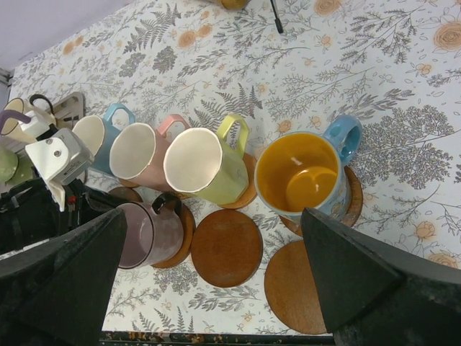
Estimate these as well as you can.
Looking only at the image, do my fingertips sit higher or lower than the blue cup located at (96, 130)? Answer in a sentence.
In the image, the fingertips appear lower than the blue cup located at (96, 130).

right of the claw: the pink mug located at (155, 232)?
no

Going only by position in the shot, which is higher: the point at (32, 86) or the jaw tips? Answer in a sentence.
The point at (32, 86) is higher in the shot.

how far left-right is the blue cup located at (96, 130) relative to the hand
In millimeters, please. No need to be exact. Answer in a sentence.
Lining my fingers up with the blue cup located at (96, 130) takes a sideways move of 184 mm to the left.

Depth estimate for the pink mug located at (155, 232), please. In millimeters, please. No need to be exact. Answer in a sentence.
The image puts the pink mug located at (155, 232) at a depth of 402 mm.

